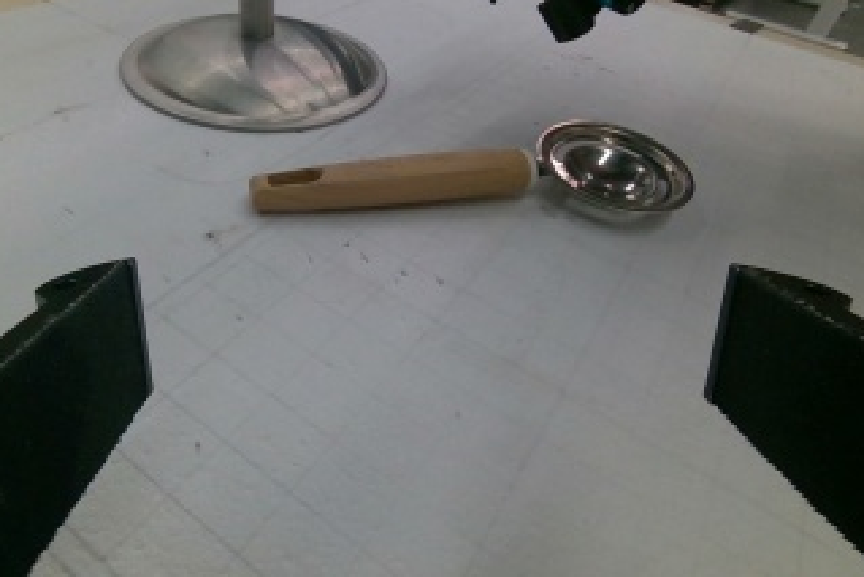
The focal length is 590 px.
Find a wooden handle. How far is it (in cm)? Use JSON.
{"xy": [469, 174], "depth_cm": 25.3}
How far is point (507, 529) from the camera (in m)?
0.151
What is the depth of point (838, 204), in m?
0.309
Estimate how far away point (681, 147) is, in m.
0.337
